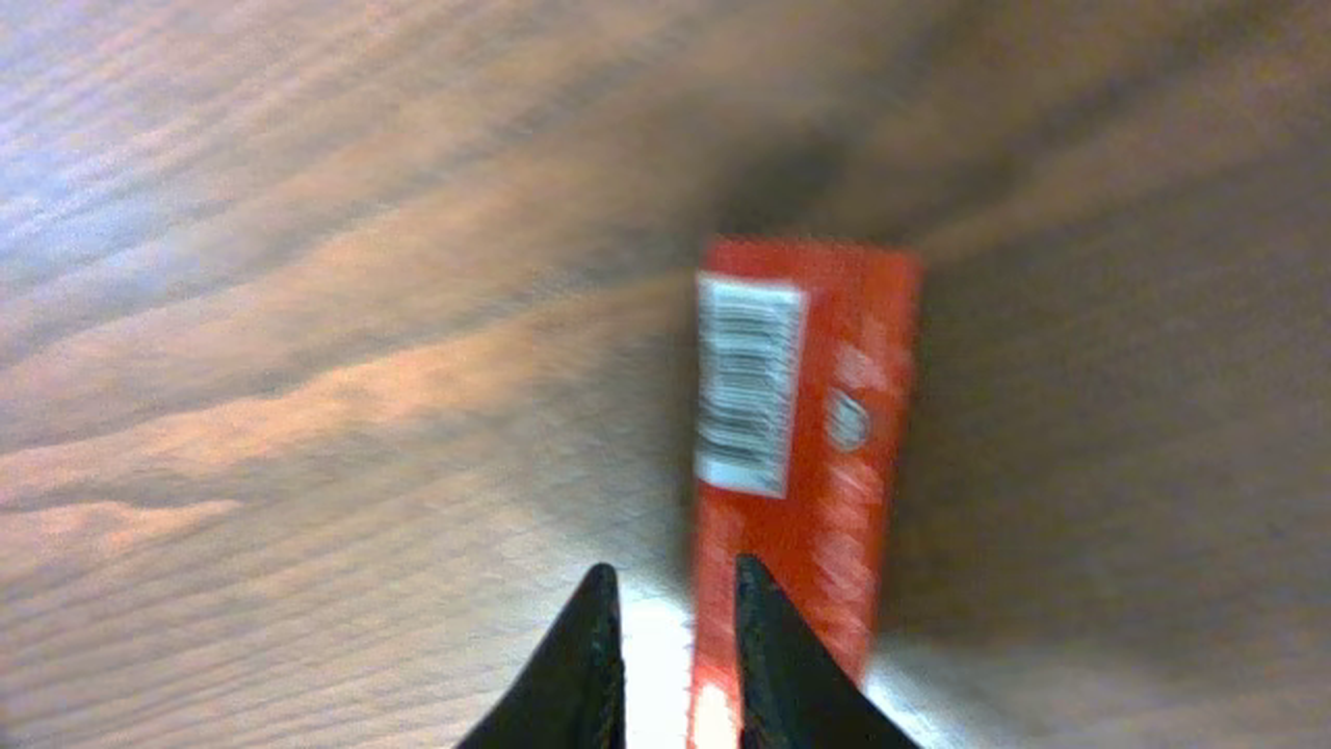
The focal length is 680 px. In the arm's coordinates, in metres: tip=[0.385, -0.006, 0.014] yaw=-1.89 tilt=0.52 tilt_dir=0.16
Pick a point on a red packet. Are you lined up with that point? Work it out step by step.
Red packet: at (805, 302)
Where the gripper would land: (695, 573)
Gap right in the picture: about 0.020 m
Gap up in the picture: about 0.045 m
Picture right, in the arm's axes = (cos(yaw), sin(yaw)) = (cos(-1.89), sin(-1.89)) = (-0.314, -0.949)
Picture up, in the arm's axes = (-sin(yaw), cos(yaw)) = (0.949, -0.314)
Move = gap right * picture right + gap up * picture up = 0.020 * (-0.314, -0.949) + 0.045 * (0.949, -0.314) = (0.036, -0.033) m
Target = tip + move = (0.385, -0.006) + (0.036, -0.033) = (0.421, -0.039) m
Distance to move = sqrt(0.036^2 + (-0.033)^2) = 0.049 m
Lined up (within 0.02 m)? 0.049 >= 0.02, so no
